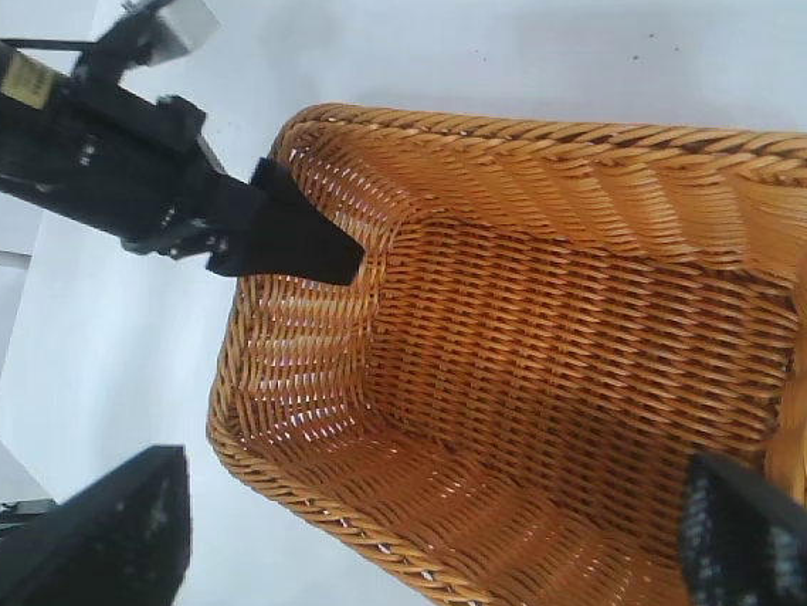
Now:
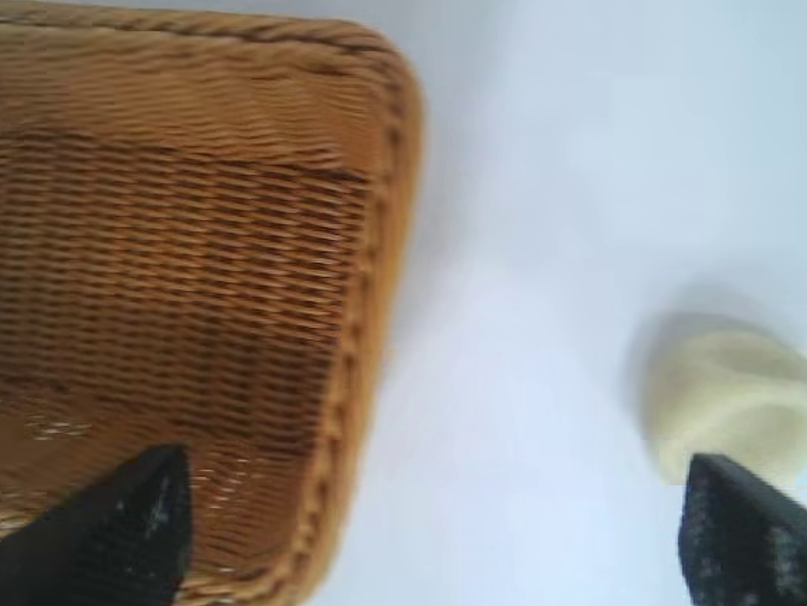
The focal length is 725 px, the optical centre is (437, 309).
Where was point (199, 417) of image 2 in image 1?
[579, 502]
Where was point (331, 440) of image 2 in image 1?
hidden
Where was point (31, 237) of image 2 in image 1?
[433, 310]
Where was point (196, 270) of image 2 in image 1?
[586, 358]
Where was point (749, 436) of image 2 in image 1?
out of view
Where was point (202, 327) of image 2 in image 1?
[589, 414]
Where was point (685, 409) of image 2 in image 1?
out of view
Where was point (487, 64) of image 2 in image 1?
out of view
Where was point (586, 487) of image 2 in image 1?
out of view
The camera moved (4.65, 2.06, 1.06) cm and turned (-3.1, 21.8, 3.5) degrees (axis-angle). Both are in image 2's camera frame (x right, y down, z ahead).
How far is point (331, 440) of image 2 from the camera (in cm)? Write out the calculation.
Same point in image 1: hidden, so can't triangulate
Depth ≈ 21.9 cm
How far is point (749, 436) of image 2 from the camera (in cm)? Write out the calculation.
Same point in image 1: out of view, so can't triangulate
Depth ≈ 25.0 cm
